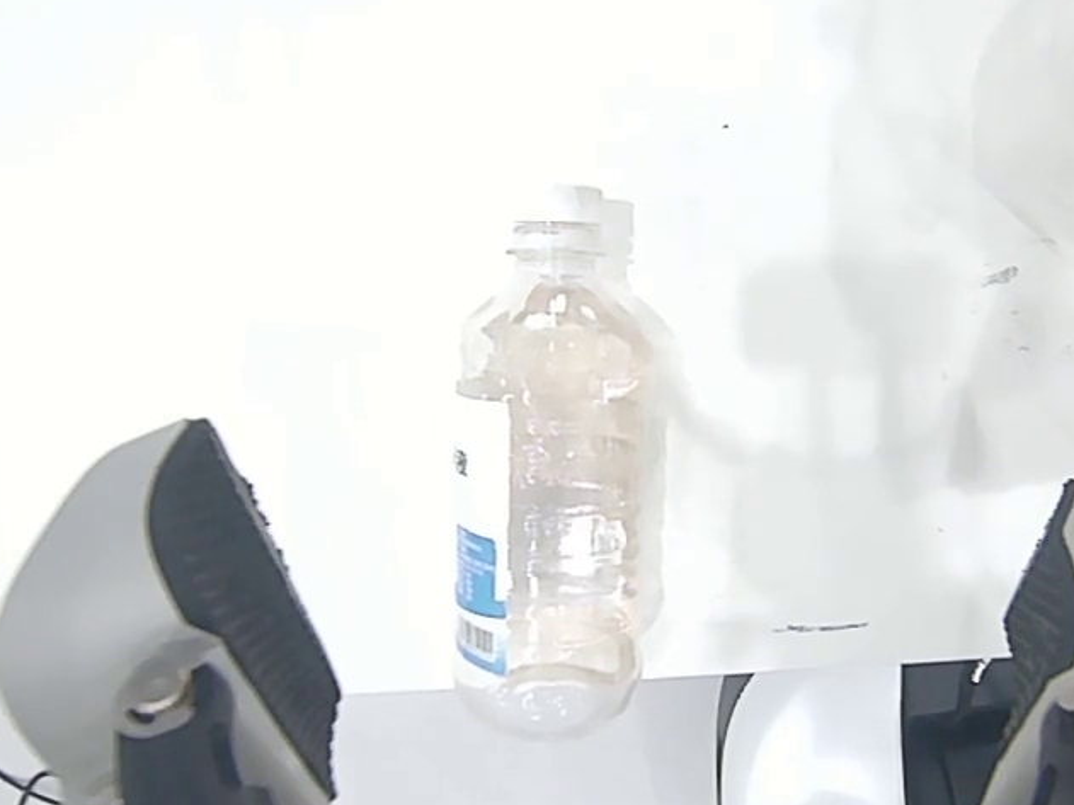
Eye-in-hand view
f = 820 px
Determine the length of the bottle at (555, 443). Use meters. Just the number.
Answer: 0.189
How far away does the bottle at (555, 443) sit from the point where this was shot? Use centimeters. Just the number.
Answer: 26.8
